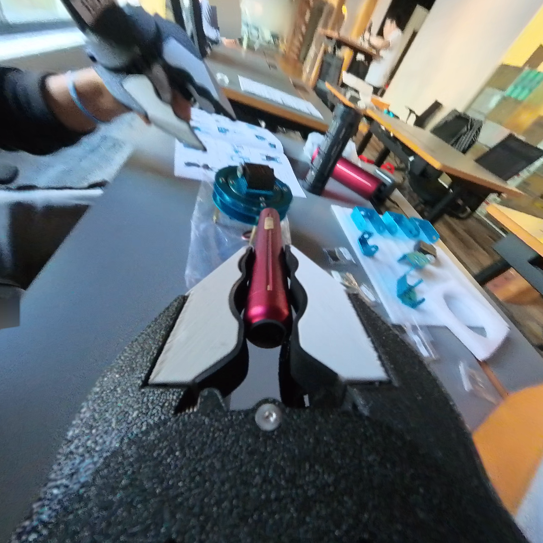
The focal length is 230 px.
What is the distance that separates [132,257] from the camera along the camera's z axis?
0.283 m

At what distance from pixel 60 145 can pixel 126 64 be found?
0.812 ft

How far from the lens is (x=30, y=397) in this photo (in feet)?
0.570

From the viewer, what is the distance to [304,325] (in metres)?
0.080

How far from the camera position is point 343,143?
48.1 cm

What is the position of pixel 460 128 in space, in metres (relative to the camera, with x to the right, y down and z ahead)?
(2.488, -1.888, 3.002)

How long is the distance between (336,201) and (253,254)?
0.493 metres

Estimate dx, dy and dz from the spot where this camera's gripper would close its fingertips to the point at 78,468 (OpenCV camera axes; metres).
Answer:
(-0.039, 0.056, -0.105)

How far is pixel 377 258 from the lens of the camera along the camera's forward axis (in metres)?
0.446

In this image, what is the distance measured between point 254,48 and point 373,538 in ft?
22.153

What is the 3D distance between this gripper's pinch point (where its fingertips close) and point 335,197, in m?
0.489

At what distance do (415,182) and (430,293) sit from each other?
2.234 m

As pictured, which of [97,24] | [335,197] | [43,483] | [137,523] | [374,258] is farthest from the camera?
[335,197]

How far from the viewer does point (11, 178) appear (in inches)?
18.02

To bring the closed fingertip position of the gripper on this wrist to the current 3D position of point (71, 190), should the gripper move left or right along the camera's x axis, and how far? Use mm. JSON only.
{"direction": "left", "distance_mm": 452}

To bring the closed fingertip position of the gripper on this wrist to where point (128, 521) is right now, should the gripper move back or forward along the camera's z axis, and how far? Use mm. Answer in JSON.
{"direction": "back", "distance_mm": 114}

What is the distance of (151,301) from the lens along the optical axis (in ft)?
0.829

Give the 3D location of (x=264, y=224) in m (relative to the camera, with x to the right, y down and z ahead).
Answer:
(-0.005, -0.035, 0.171)

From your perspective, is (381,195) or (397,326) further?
(381,195)

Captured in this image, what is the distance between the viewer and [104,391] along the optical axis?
0.198 ft

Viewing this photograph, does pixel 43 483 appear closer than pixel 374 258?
Yes

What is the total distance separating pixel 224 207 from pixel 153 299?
0.508 feet

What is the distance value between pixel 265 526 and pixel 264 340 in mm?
56

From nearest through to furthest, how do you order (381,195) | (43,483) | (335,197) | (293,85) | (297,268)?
(297,268) < (43,483) < (335,197) < (381,195) < (293,85)

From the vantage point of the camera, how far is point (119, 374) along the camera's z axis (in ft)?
0.211

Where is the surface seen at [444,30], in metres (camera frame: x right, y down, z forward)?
(3.499, -4.881, 4.617)

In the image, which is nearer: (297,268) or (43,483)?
(297,268)
